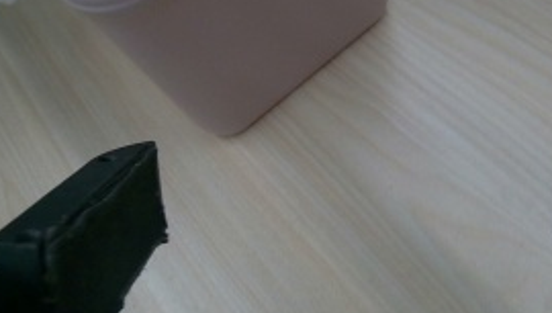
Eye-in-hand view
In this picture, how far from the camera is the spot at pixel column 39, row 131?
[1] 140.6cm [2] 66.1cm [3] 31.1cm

3

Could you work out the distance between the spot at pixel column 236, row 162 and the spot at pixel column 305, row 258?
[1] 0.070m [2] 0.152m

1

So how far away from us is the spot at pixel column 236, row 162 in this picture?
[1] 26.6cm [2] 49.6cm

1

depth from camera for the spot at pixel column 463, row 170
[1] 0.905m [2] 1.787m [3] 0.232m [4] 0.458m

3

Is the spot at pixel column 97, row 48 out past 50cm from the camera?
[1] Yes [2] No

2

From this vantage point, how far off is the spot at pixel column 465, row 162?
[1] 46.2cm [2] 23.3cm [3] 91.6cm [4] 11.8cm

2

